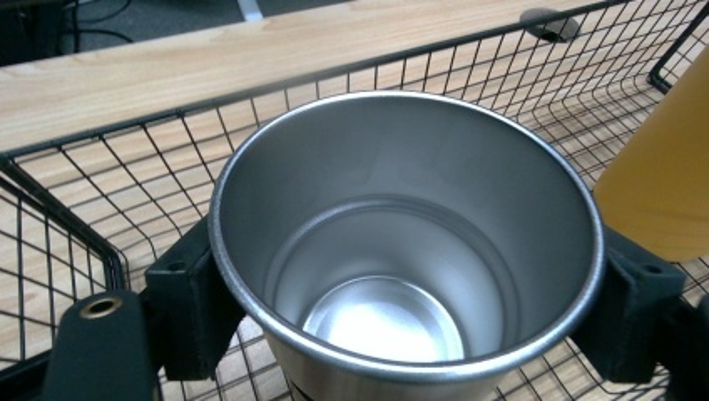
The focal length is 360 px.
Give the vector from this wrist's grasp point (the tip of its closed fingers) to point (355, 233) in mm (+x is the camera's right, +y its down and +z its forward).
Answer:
(-9, 3, 2)

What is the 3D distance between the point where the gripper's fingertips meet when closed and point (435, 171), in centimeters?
2.6

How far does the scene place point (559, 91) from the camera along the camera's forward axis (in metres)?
0.23

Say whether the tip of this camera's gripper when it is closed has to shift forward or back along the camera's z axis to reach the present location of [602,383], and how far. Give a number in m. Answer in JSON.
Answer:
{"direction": "forward", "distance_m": 0.039}

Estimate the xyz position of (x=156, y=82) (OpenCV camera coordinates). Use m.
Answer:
(-0.132, -0.079, 0.240)

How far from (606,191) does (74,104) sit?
313 millimetres

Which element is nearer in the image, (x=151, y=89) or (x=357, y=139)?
(x=357, y=139)

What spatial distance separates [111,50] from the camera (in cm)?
25.6

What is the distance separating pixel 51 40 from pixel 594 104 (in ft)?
4.70

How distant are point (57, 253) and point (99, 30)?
1471 millimetres

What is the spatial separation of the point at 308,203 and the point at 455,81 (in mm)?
195

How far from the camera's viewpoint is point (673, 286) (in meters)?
0.06

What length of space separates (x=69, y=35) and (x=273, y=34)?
1415mm

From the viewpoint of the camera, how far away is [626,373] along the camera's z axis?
66mm

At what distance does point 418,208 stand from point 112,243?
0.510 ft

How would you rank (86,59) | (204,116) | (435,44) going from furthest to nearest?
(86,59)
(204,116)
(435,44)

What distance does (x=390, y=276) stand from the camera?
130 millimetres

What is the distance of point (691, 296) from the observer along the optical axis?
17.3 cm

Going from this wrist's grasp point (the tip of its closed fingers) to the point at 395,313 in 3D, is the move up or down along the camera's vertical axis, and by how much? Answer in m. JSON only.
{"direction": "down", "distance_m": 0.030}

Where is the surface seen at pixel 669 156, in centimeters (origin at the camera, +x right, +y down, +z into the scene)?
(12.7, -1.8, 14.6)

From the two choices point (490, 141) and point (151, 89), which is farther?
point (151, 89)

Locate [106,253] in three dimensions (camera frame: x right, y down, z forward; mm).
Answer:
(-114, 24, 165)

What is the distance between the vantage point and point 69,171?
200 mm

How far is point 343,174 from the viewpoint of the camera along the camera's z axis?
9.9 cm

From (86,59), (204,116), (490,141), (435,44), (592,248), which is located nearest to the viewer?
(592,248)

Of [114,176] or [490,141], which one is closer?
[490,141]

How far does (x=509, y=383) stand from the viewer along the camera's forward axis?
151mm
